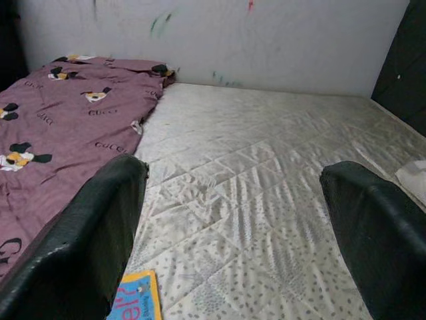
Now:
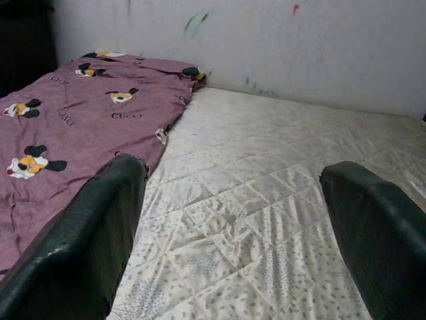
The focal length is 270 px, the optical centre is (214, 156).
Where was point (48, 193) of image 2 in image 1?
[38, 180]
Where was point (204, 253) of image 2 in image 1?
[181, 215]
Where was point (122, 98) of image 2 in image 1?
[96, 97]
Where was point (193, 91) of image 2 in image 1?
[163, 86]
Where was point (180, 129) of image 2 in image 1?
[154, 121]
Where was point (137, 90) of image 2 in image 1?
[110, 89]
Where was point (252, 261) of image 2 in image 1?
[221, 217]
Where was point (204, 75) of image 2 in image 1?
[173, 71]
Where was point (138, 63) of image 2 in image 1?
[109, 64]
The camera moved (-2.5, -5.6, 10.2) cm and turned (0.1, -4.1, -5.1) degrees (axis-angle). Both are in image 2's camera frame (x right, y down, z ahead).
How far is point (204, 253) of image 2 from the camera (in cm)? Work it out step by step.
Match in image 1: (181, 215)
Lens distortion: small
With the camera's turn undone = (181, 215) rotated by (-0.1, 4.1, 5.1) degrees = (195, 213)
Shift in y = 213 - 253 = -40 px
Pixels from centre = 213 - 156 = 57 px
Depth = (focal length · move down - pixels from centre · move ahead) / shift = (270 · (-5.6) - 57 · 10.2) / (-40) = (-1512 - 581.4) / (-40) = -2093.4 / (-40) = 52.3 cm
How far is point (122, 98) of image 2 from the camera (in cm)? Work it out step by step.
Match in image 1: (96, 97)
Lens distortion: small
With the camera's turn undone = (96, 97) rotated by (-0.1, 4.1, 5.1) degrees = (124, 90)
Shift in y = 90 - 98 = -8 px, too small to triangulate
Estimated depth ≈ 102.3 cm
